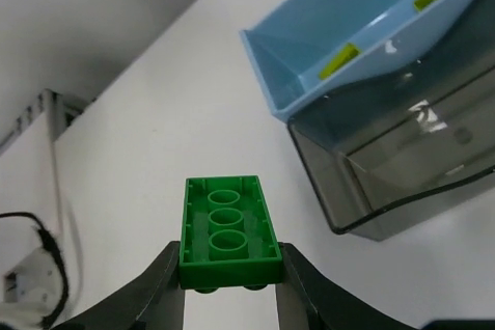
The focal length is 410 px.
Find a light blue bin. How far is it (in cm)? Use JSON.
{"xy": [357, 1], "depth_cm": 27.9}
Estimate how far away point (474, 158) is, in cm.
24.2
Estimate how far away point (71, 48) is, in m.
0.564
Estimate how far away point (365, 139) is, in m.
0.285
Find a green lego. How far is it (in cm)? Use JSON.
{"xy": [229, 249], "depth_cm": 13.1}
